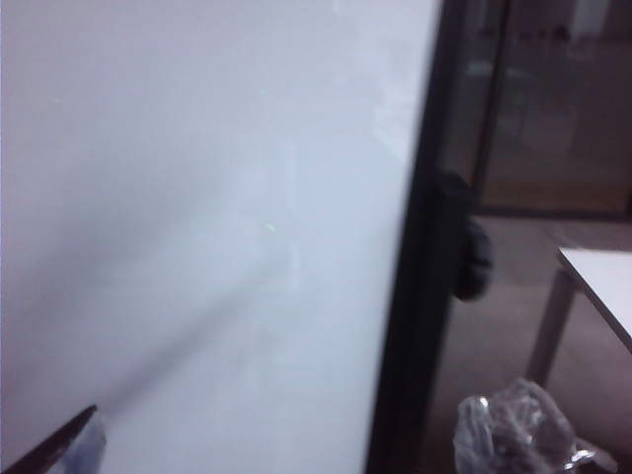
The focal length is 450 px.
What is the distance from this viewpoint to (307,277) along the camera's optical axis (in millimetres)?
293

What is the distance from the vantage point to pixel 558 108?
2.53 meters

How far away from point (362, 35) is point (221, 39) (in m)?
0.07

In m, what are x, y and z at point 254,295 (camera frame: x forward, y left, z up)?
(0.298, 0.045, -0.040)

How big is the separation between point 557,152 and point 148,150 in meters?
2.83

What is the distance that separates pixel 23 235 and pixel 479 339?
178.9cm

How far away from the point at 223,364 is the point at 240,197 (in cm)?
12.9

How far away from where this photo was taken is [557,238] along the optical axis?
2622 mm

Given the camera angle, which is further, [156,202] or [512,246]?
[512,246]

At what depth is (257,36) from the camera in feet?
0.76

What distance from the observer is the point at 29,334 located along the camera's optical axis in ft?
0.99

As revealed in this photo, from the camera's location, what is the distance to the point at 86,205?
0.27 metres

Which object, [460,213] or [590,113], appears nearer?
[460,213]

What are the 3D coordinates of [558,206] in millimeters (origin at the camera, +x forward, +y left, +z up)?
(2777, -1456, 177)

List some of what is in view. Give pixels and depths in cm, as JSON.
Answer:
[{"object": "white table", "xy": [602, 286], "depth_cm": 89.4}]

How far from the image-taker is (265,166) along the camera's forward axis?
0.26 metres

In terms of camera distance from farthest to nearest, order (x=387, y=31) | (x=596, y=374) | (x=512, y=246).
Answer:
(x=512, y=246), (x=596, y=374), (x=387, y=31)

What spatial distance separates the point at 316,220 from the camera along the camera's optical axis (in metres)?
0.28
